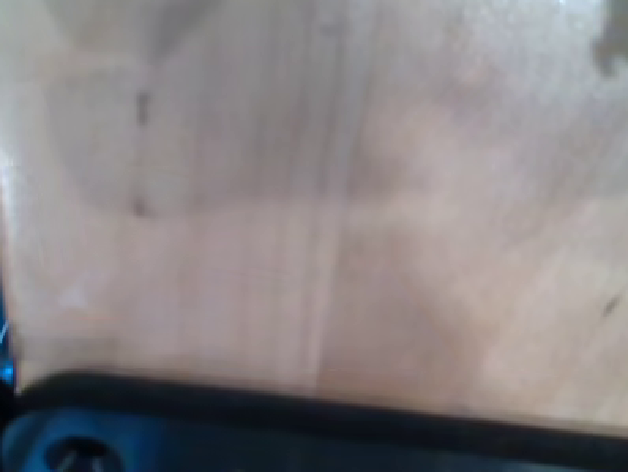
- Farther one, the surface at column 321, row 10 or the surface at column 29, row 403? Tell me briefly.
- I think the surface at column 29, row 403.
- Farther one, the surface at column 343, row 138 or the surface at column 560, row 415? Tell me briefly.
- I think the surface at column 560, row 415.
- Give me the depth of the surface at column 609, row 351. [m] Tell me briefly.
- Looks like 0.130 m.
